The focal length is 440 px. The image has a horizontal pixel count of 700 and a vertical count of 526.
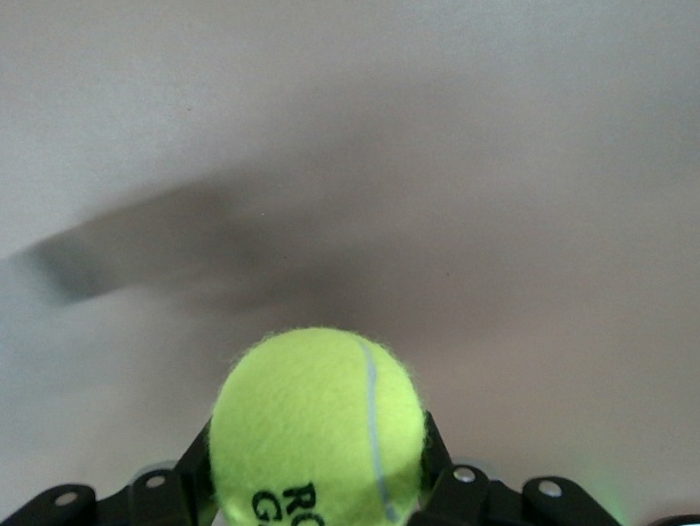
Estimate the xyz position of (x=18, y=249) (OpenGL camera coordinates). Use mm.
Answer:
(-350, 15, -465)

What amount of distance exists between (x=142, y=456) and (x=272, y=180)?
443mm

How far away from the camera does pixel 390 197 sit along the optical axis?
384mm

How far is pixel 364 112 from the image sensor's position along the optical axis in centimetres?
35.6

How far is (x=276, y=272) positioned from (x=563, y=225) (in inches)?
10.32

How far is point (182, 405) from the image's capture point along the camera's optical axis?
0.537m

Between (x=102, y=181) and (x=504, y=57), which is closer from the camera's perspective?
(x=504, y=57)

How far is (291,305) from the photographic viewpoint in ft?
1.474

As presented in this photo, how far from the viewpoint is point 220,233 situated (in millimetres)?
424

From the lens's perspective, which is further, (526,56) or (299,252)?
(299,252)

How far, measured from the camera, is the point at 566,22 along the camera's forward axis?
0.308 metres

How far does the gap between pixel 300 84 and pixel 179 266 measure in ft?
0.718

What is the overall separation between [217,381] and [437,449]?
43.3 cm

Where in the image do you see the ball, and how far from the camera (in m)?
[317, 426], 0.106 m

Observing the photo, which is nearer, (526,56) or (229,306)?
(526,56)

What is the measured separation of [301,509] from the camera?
0.102 meters

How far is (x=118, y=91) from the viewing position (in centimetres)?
37.7

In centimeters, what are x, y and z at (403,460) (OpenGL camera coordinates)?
(1.4, -5.0, -11.2)
